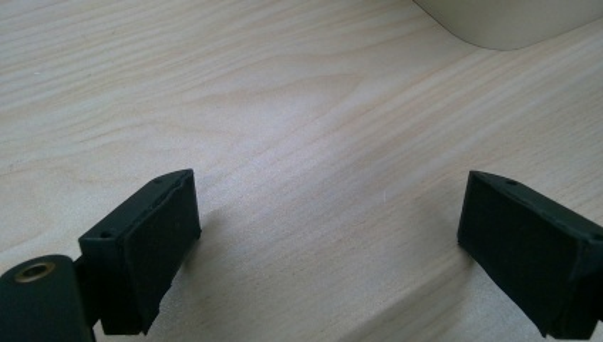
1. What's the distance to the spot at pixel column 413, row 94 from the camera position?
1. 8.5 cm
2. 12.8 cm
2
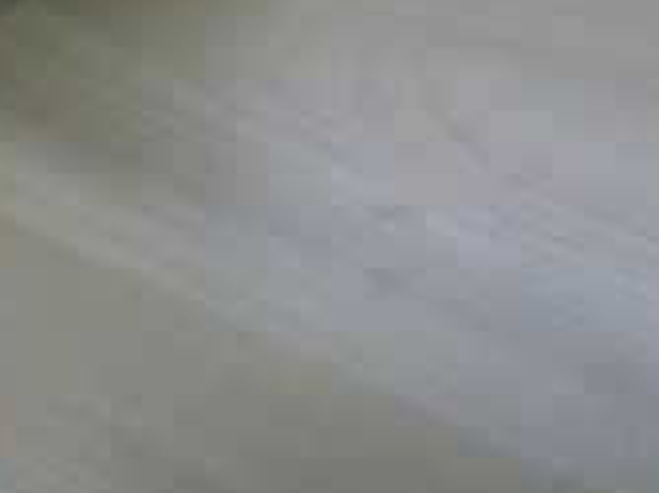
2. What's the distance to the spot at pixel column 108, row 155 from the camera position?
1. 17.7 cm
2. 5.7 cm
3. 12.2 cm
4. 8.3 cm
1
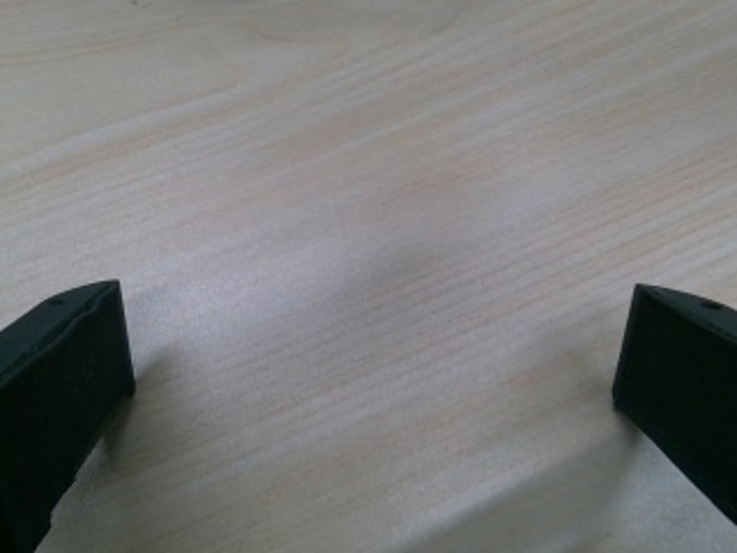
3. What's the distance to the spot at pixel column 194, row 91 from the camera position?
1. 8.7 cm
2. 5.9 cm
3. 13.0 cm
3
